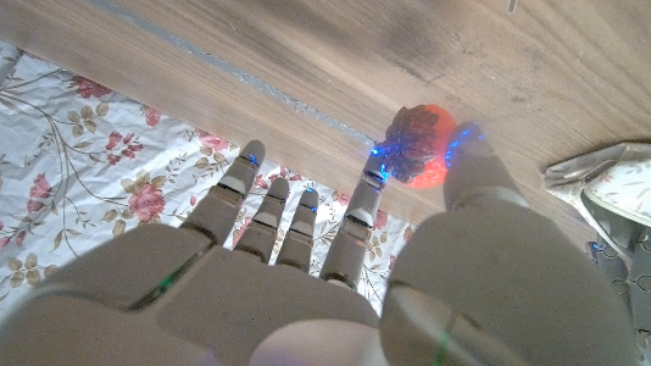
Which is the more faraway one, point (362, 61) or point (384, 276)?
Point (384, 276)
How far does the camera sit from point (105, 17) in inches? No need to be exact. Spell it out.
Ten inches
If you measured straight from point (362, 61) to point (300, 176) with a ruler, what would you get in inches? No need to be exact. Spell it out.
Fourteen inches
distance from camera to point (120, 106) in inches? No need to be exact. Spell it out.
Eighteen inches
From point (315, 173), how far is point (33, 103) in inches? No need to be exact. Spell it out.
Eighteen inches
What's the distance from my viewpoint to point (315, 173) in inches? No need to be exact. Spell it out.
Twenty inches
